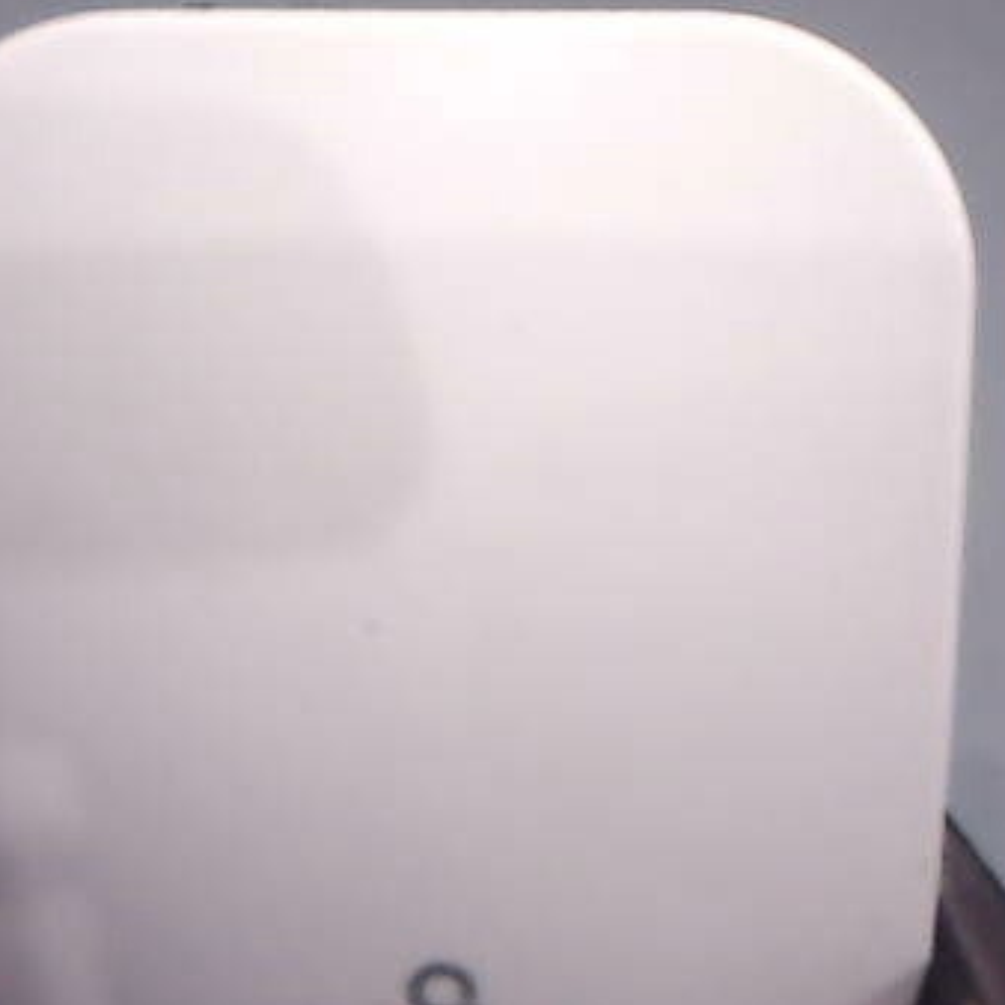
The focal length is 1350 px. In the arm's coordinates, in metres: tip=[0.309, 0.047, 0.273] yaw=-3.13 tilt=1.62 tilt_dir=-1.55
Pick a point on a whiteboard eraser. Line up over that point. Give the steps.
Whiteboard eraser: pixel (423, 521)
Going straight down, the gripper lands at: (476, 831)
Error right in the picture ≈ -0.010 m
Error up in the picture ≈ -0.006 m (measured parallel to the ground, though from here the point appears above the landing spot)
Picture right, in the arm's axes = (cos(yaw), sin(yaw)) = (cos(-3.13), sin(-3.13)) = (-1.000, -0.012)
Picture up, in the arm's axes = (-sin(yaw), cos(yaw)) = (0.012, -1.000)
Move = error right · picture right + error up · picture up = -0.010 · (-1.000, -0.012) + (-0.006) · (0.012, -1.000) = (0.010, 0.006) m
Target = tip + move = (0.309, 0.047) + (0.010, 0.006) = (0.319, 0.053) m
Distance to move = √(0.010² + 0.006²) = 0.012 m
Lined up before moving (within 0.02 m)? 0.012 < 0.02, so yes
